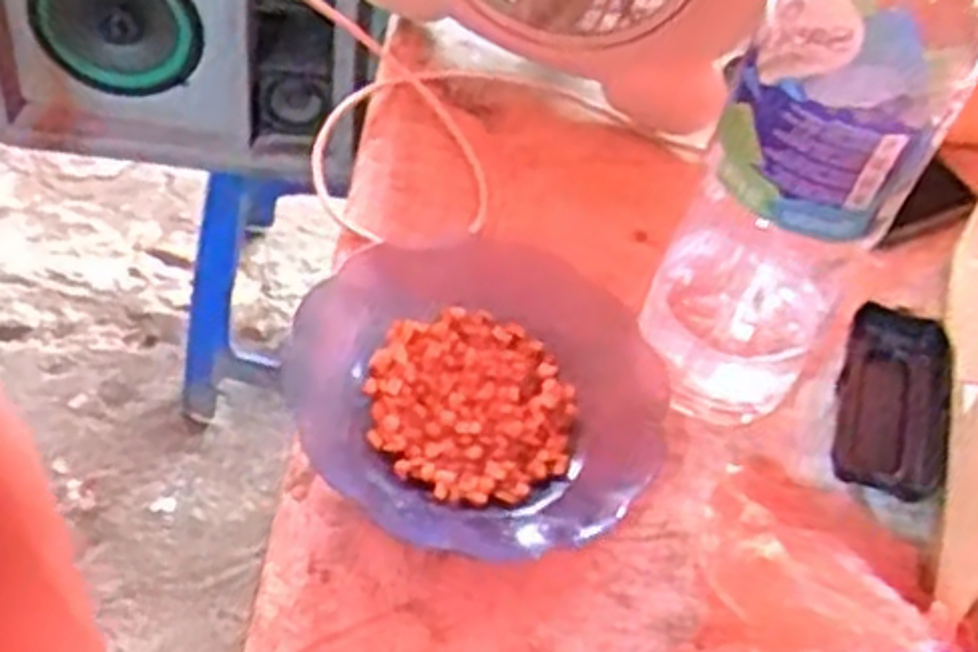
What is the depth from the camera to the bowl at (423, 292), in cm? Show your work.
Edges: (285, 393), (668, 395)
True size parallel to the image plane ≈ 19.0 cm
Size in pixels = √((668 - 285)² + (395 - 393)²) = 383 px
Focal length ≈ 1260 px
Depth = focal length × true size / size in pixels = 1260 × 19.0 / 383 = 62.5 cm
